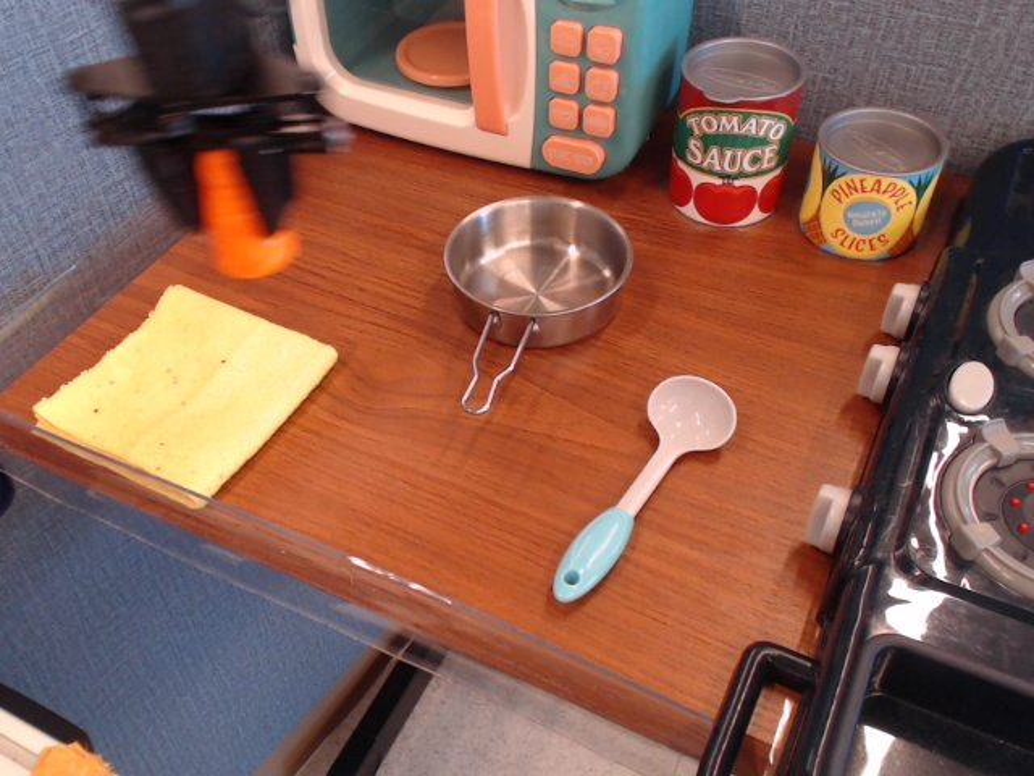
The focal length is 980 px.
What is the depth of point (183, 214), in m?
0.391
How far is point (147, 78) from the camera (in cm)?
34.3
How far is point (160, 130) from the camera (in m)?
0.366
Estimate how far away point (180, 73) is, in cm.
33.8
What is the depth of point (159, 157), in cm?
36.7
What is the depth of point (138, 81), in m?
0.355
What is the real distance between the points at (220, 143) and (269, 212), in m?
0.031
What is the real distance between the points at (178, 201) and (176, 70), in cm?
6.2
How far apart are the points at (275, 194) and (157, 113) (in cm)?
5.1
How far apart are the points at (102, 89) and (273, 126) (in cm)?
6.3
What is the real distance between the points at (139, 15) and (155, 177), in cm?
6.9
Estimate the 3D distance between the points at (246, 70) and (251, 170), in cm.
3.5
